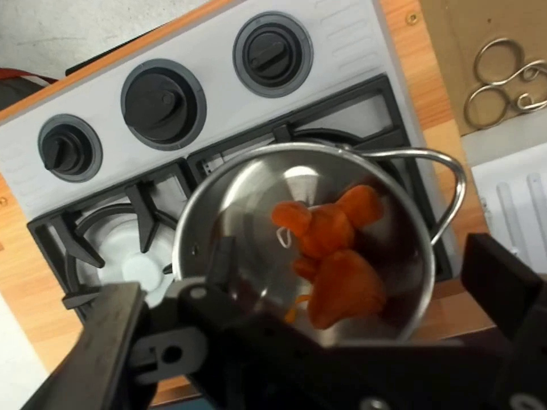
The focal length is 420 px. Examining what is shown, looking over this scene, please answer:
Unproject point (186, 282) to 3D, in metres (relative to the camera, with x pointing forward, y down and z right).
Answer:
(0.123, 0.023, -0.026)

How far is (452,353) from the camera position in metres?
0.09

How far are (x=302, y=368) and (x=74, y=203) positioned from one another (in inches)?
10.70

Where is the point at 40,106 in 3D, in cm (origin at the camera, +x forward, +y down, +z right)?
(29.9, -7.0, -16.5)

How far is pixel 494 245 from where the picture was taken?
0.469 feet

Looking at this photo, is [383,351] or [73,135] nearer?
[383,351]

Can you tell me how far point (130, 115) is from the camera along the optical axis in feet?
0.88

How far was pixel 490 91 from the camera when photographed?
343 mm

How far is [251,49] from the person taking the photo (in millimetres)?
256

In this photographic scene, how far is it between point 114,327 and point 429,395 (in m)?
0.07

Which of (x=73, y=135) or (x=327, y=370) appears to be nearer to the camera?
(x=327, y=370)

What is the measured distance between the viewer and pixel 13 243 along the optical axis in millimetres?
355

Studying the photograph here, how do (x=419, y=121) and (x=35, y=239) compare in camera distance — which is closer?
(x=419, y=121)

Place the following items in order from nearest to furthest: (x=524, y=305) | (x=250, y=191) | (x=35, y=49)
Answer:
(x=524, y=305) → (x=250, y=191) → (x=35, y=49)

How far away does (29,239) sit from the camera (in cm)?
35.1

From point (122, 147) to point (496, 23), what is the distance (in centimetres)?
29.8

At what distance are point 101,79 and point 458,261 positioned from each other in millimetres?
269

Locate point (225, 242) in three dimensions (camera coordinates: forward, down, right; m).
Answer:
(0.149, 0.013, -0.017)

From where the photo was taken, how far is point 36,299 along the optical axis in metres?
0.37

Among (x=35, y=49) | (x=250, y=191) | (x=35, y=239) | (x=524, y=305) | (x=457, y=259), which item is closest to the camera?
(x=524, y=305)

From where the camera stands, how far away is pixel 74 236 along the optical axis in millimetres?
309

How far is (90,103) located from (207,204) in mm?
128

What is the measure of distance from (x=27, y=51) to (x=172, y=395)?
0.90m
